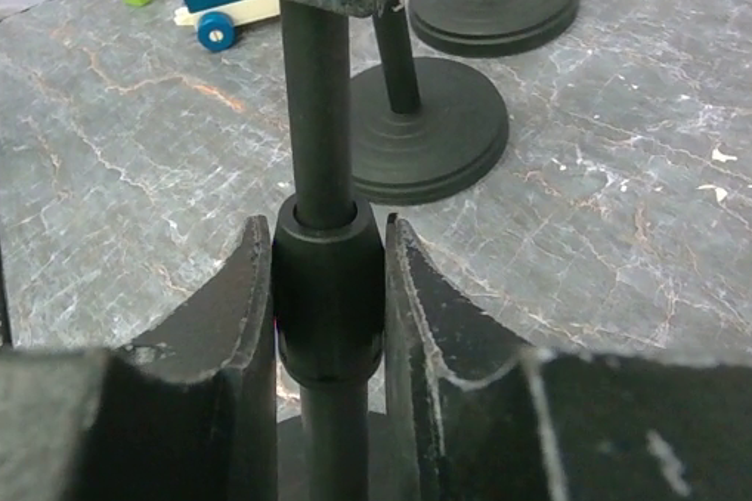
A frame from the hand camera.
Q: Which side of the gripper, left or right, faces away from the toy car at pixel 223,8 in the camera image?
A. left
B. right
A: B
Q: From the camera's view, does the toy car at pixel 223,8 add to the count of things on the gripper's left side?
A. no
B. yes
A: B
